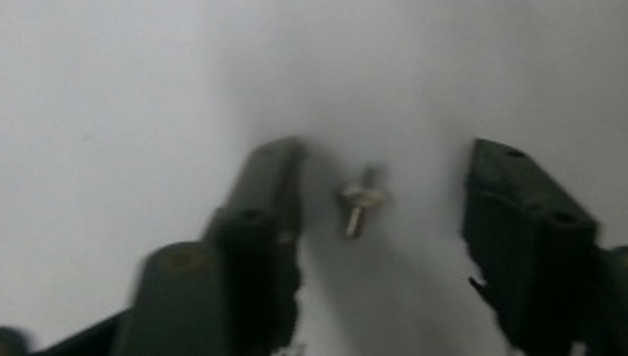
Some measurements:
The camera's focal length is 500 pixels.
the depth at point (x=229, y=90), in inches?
4 inches

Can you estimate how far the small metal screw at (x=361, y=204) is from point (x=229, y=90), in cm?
4 centimetres

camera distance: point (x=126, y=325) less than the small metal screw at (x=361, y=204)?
yes

